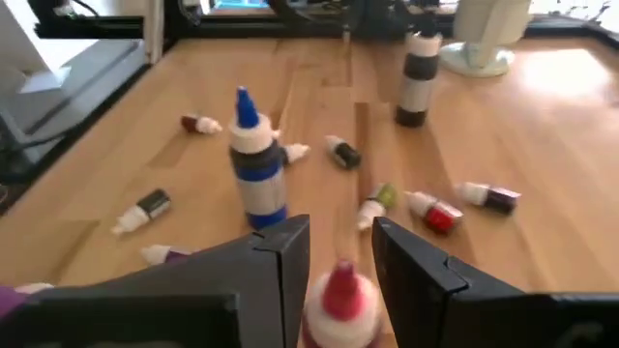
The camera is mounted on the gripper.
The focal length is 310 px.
[request] Check the distance from my fingertips to the small bottle at (153,204). Measure in metres.
[reply] 0.214m.
